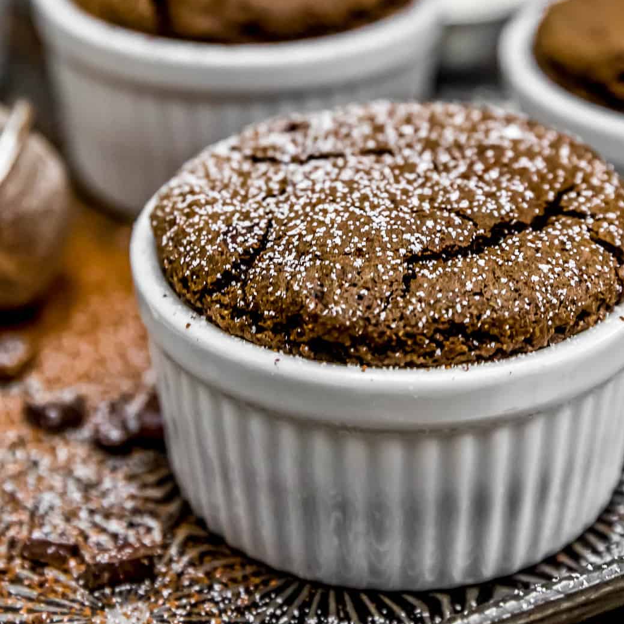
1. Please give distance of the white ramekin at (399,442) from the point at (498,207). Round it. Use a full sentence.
The 3D distance between the white ramekin at (399,442) and the point at (498,207) comes to 0.05 m.
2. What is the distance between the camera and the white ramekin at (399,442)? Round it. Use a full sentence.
Looking through the camera, the white ramekin at (399,442) is about 0.31 m away.
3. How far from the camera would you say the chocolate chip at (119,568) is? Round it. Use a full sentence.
Relative to the camera, the chocolate chip at (119,568) sits at a depth of 0.33 m.
